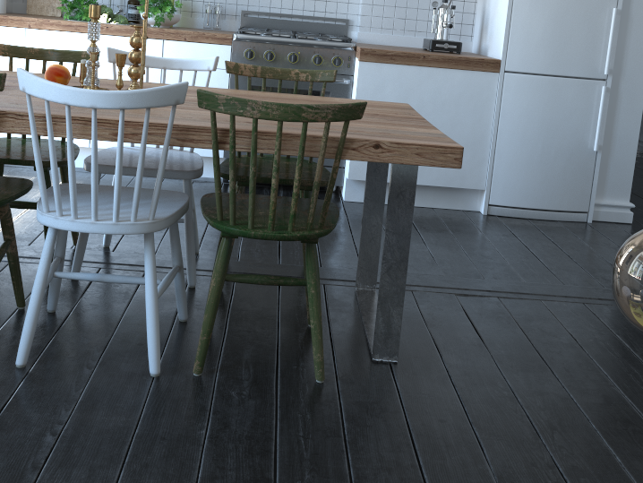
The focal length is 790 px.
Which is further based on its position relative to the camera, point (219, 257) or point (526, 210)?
point (526, 210)

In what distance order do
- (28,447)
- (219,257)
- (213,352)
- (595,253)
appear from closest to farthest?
(28,447) → (219,257) → (213,352) → (595,253)

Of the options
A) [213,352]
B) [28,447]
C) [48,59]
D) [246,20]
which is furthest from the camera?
[246,20]

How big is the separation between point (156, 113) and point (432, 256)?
1726mm

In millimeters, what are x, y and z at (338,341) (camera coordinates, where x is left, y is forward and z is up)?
(-53, 2656, -322)

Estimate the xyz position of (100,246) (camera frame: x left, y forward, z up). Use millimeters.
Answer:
(931, 3352, -22)

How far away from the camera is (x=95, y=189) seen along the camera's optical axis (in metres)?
2.11

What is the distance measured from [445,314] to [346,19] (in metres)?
2.60

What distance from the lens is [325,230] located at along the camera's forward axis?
7.50 ft

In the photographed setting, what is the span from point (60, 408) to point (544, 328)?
170 centimetres

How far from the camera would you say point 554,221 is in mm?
4502

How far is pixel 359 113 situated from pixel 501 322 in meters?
1.18

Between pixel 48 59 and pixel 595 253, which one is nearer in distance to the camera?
pixel 48 59

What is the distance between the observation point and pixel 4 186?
242 cm

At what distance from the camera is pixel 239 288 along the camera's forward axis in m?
3.03

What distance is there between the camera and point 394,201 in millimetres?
2399

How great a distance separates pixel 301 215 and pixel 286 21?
285 centimetres

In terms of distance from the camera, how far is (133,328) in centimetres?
260

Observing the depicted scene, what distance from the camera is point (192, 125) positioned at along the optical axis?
2.16m

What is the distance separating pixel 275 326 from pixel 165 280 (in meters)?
0.46

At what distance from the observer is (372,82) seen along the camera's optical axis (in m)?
4.26

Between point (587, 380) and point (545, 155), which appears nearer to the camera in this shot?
point (587, 380)

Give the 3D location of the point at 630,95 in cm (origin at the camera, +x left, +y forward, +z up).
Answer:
(-175, 442, 82)
